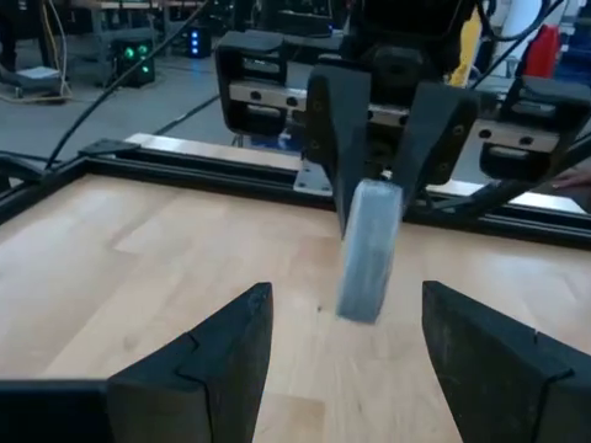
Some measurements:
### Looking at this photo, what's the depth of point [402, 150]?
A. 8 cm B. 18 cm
B

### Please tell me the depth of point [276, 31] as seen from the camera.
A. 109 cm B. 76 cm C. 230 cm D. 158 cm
A

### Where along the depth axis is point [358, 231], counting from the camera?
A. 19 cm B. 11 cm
B

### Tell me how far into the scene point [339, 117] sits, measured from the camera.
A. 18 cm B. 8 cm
A

